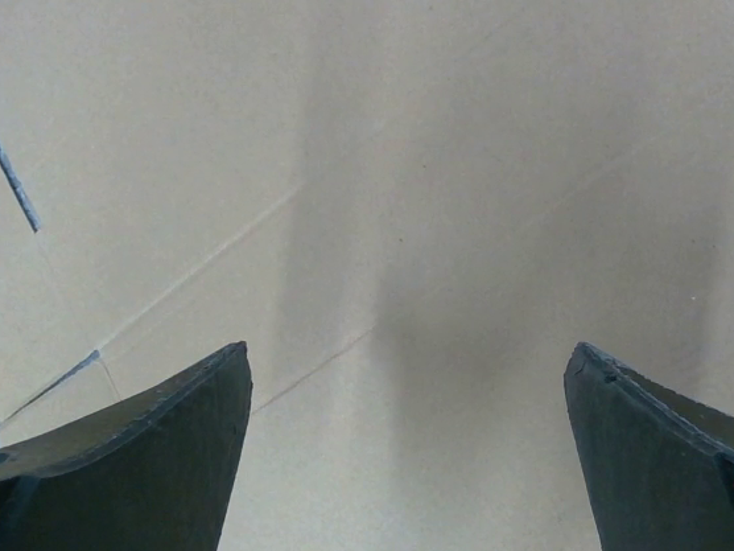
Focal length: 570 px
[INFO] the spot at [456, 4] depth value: 19.9 centimeters
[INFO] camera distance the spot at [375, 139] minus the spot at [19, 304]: -5.4 centimeters
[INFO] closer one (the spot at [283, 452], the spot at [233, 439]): the spot at [233, 439]
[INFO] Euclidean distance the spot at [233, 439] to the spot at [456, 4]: 16.0 centimeters
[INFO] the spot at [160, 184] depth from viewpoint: 23.8 centimeters
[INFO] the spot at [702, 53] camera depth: 17.0 centimeters
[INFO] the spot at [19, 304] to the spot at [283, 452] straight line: 14.0 centimeters
